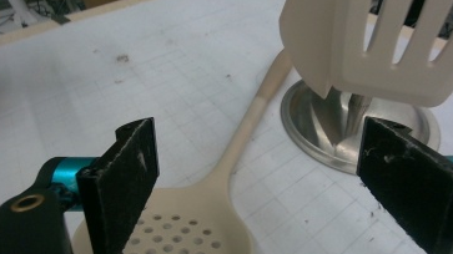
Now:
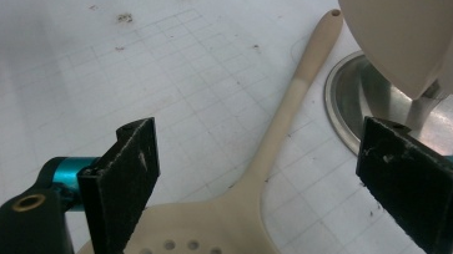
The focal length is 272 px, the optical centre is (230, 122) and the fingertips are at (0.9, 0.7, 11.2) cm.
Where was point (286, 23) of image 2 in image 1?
[253, 57]
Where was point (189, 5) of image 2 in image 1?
[175, 47]
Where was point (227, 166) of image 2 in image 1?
[204, 164]
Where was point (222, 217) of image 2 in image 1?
[198, 198]
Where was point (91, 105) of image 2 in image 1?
[95, 125]
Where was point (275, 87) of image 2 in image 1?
[242, 105]
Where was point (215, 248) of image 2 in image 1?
[192, 220]
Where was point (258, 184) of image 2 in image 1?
[226, 173]
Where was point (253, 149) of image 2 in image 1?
[224, 150]
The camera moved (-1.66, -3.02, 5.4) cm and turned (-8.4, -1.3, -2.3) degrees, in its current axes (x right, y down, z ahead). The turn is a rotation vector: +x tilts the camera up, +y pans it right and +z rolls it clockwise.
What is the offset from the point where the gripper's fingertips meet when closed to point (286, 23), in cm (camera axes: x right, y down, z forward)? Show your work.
In image 1: (253, 57)
Lens distortion: small
Without the rotation = (253, 57) rotated by (8.4, 1.3, 2.3) degrees = (264, 14)
Parallax in x = 264 - 286 = -22 px
Pixels from centre = 264 - 230 = 34 px
Depth = (focal length * move right - pixels from centre * move ahead) / parallax = (272 * (-1.66) - 34 * 5.4) / (-22) = (-451.52 - 183.6) / (-22) = -635.12 / (-22) = 28.9 cm
Right of the camera = (x - centre x) * depth / focal length = (286 - 230) * 28.9 / 272 = 5.9 cm
Down from the camera = (y - centre y) * depth / focal length = (23 - 122) * 28.9 / 272 = -10.5 cm
Offset = (right, down, depth) - fingertips = (5.9, -10.5, 28.9) - (0.9, 0.7, 11.2) = (5.0, -11.2, 17.7) cm
Is that point where the fingertips would close? no
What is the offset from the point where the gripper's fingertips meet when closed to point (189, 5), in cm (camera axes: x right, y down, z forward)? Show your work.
In image 1: (175, 47)
Lens distortion: small
Without the rotation = (175, 47) rotated by (8.4, 1.3, 2.3) degrees = (183, 0)
Parallax in x = 183 - 189 = -6 px, too small to triangulate
Depth ~ 31.5 cm
Right of the camera ~ -4.8 cm
Down from the camera ~ -13.7 cm
Offset = (right, down, depth) - fingertips = (-4.8, -13.7, 31.5) - (0.9, 0.7, 11.2) = (-5.7, -14.4, 20.3) cm
Is that point where the fingertips would close? no
